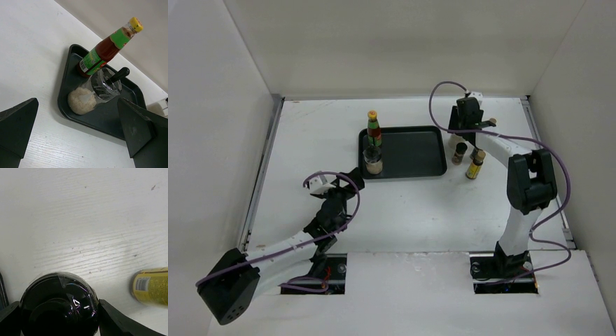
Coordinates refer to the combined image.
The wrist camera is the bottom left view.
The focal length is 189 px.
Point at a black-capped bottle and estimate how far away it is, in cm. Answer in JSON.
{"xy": [59, 327], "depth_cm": 11.1}
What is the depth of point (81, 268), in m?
0.239
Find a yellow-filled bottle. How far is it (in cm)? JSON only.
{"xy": [161, 288], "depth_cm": 16.0}
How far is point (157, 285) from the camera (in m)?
0.168
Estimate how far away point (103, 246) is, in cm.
23.9
